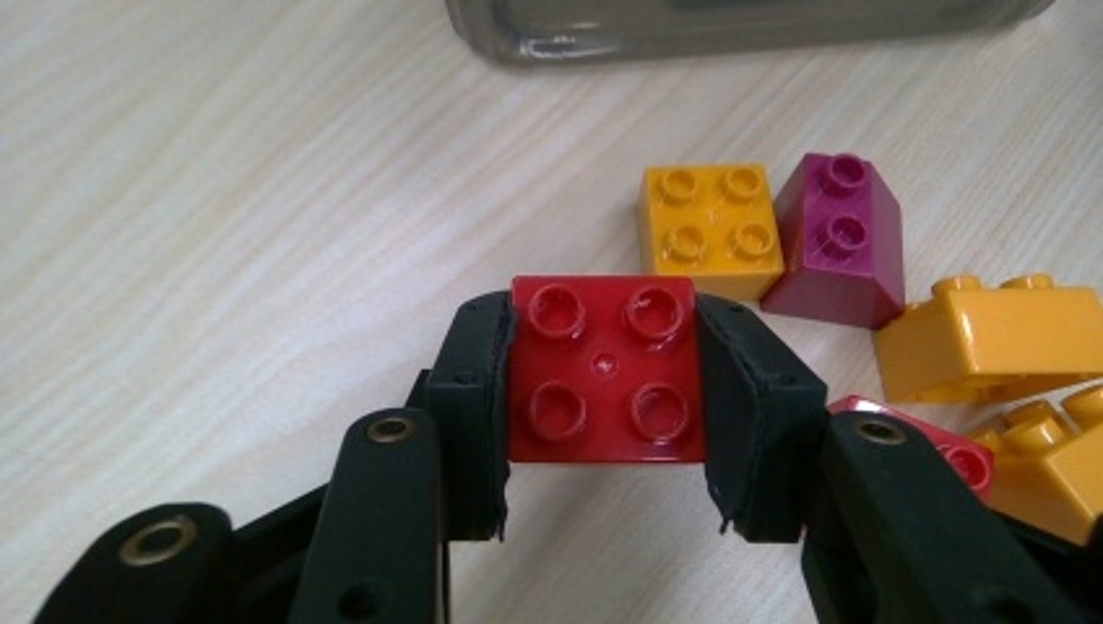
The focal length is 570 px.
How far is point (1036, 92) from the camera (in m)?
0.18
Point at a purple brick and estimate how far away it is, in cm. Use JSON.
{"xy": [841, 284], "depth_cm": 13.1}
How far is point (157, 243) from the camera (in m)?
0.17
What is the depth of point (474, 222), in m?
0.17
